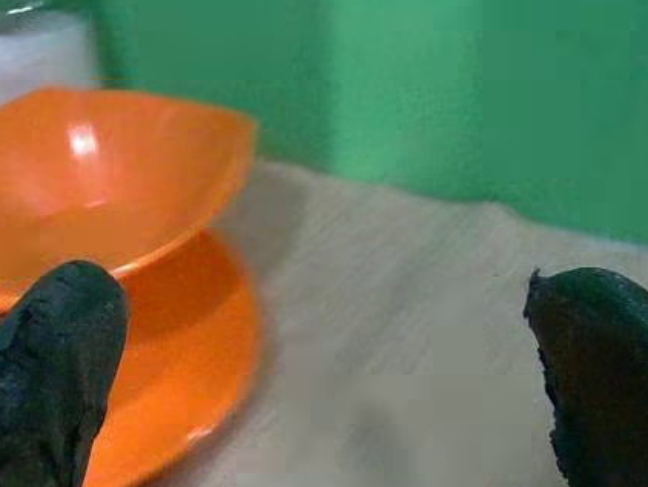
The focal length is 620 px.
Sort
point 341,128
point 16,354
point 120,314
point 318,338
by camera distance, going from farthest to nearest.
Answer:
point 341,128
point 318,338
point 120,314
point 16,354

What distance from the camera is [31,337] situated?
7.1cm

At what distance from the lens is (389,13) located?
0.34m

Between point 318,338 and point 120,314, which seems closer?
point 120,314

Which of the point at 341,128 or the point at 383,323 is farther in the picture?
the point at 341,128

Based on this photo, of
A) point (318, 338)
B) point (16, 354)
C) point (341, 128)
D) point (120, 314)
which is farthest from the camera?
point (341, 128)

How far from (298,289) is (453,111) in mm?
133

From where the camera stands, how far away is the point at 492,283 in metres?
0.34

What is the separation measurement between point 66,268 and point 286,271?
0.866 ft

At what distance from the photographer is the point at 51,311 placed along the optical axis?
7.6cm

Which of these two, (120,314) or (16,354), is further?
(120,314)

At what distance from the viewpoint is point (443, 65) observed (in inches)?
13.62

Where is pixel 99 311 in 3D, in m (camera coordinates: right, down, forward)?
(-0.031, 0.009, 0.084)

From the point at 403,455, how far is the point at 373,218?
16.8 cm

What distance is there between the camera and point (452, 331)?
312 millimetres

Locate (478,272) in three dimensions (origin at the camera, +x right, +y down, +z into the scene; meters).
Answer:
(0.083, 0.016, 0.345)

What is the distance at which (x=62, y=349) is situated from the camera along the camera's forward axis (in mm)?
73

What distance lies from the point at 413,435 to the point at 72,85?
0.31 metres

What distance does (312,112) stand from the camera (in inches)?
15.52

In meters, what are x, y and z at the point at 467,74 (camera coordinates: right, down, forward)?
(0.077, -0.091, 0.343)

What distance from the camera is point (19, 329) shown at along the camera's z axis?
0.07m

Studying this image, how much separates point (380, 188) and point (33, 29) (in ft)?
0.79

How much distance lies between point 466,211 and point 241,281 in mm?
145
